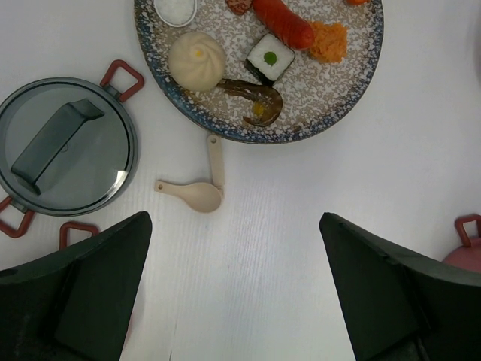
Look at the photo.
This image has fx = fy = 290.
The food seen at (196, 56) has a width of 58 millimetres.
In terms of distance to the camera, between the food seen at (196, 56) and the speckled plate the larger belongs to the speckled plate.
